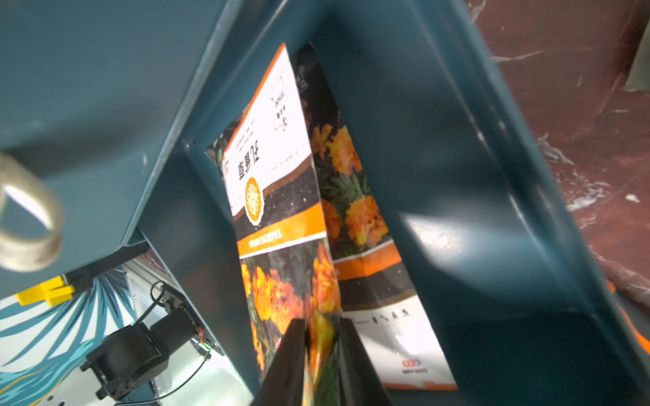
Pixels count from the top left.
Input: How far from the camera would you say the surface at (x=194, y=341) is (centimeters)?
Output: Roughly 50.8 cm
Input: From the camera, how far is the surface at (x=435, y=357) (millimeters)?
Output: Roughly 111 mm
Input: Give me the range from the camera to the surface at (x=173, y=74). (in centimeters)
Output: Roughly 6.3 cm
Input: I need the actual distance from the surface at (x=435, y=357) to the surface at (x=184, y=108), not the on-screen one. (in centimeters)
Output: Roughly 14.6 cm
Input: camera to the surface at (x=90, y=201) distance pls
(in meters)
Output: Roughly 0.090 m
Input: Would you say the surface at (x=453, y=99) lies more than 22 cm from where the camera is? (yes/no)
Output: No
